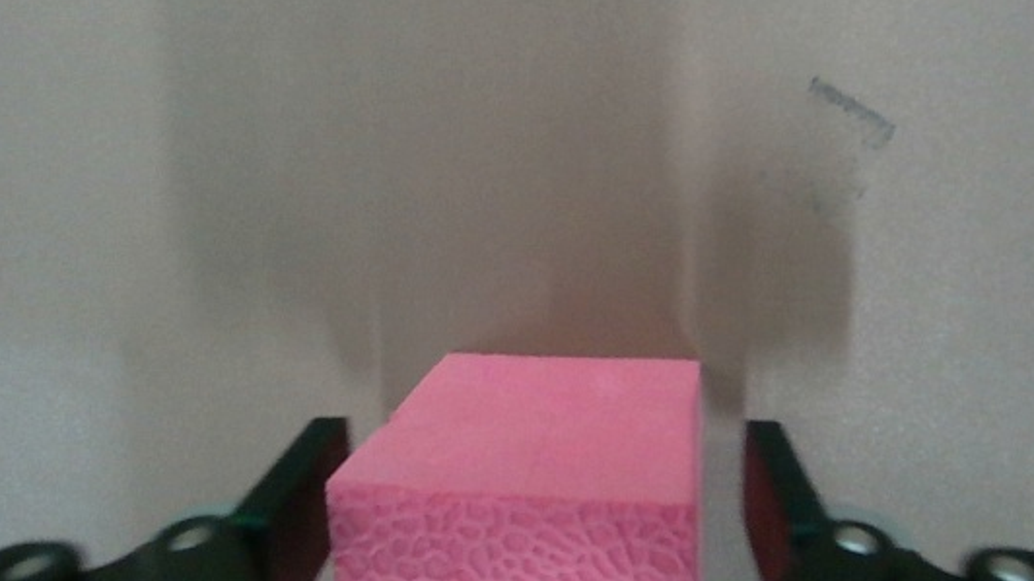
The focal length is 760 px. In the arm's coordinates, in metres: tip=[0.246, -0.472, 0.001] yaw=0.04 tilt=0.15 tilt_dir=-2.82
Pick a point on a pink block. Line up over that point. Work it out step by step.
Pink block: pixel (519, 508)
Going straight down, the gripper lands at: (545, 471)
Gap right in the picture ≈ 0.008 m, ignoring height (the point only appears left of the landing spot because of the viewpoint)
Gap up in the picture ≈ 0.023 m, ignoring height (the point only appears below the landing spot because of the viewpoint)
Picture right, in the arm's axes = (cos(yaw), sin(yaw)) = (cos(0.04), sin(0.04)) = (0.999, 0.040)
Picture up, in the arm's axes = (-sin(yaw), cos(yaw)) = (-0.040, 0.999)
Move = gap right · picture right + gap up · picture up = 0.008 · (0.999, 0.040) + 0.023 · (-0.040, 0.999) = (0.007, 0.023) m
New position = tip + move = (0.246, -0.472) + (0.007, 0.023) = (0.253, -0.449) m
Length of the move = √(0.007² + 0.023²) = 0.024 m
Lined up before the move (within 0.02 m)? 0.024 ≥ 0.02, so no
